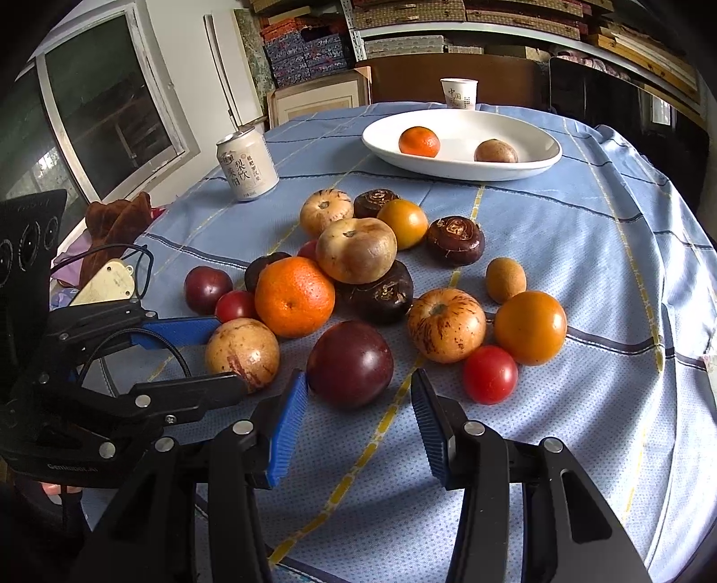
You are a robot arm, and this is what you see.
- Could you estimate how far the point at [346, 512] is from the camera? In millimeters, please. No need to be exact. Number only.
= 93
- Please tell me the depth of the point at [273, 475] as seen from the camera. In millimeters, please. No need to be exact. Number only.
= 64
- What depth would a depth sensor at the camera report for the point at [200, 496]? In millimeters, please. No need to be exact. Number only.
= 101
- Compute the depth of the point at [589, 262] in camera coordinates. In millimeters, please. No need to be exact. Number only.
= 159
- What depth does the camera see the point at [191, 242] at? In millimeters, please. No need to be exact. Number only.
= 292
- Which is nearer in depth, the point at [392, 224] or the point at [261, 378]?
= point at [261, 378]
- Estimate, in the real 3D scene, the distance from the point at [392, 224] to the point at [200, 496]. In millimeters, please. No need to be exact. Number only.
= 204
